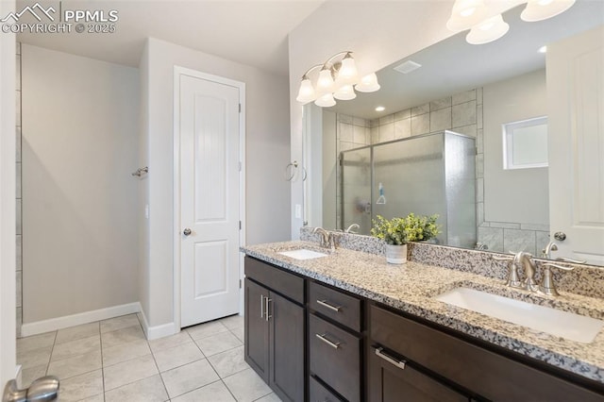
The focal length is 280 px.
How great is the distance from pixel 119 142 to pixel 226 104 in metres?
1.27

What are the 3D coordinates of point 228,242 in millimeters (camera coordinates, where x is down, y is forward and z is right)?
(441, 2949, -768)

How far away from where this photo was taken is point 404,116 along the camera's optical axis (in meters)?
1.66

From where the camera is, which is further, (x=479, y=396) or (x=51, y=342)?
(x=51, y=342)

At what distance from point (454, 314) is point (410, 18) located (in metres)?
1.53

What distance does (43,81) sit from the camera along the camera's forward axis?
106 inches

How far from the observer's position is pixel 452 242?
1.43m

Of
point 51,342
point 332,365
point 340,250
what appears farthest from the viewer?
point 51,342

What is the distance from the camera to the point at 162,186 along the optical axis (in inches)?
102

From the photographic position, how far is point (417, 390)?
0.93m

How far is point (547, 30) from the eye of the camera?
111 cm

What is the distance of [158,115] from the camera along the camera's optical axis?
256 cm

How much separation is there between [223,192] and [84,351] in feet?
5.73

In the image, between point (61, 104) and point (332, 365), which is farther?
point (61, 104)

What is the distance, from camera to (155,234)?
2551 mm

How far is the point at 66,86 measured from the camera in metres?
2.80

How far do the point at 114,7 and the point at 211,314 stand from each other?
9.00 ft

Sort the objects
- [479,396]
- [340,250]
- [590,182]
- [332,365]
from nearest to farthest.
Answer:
1. [479,396]
2. [590,182]
3. [332,365]
4. [340,250]

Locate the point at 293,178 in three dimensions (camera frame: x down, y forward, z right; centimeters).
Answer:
(-20, 253, -8)

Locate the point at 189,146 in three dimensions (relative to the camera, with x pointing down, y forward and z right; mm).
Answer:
(-526, 2723, -1093)

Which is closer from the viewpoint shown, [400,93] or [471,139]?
[471,139]

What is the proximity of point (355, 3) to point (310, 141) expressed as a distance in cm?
98

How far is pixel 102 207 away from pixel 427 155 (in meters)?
3.16
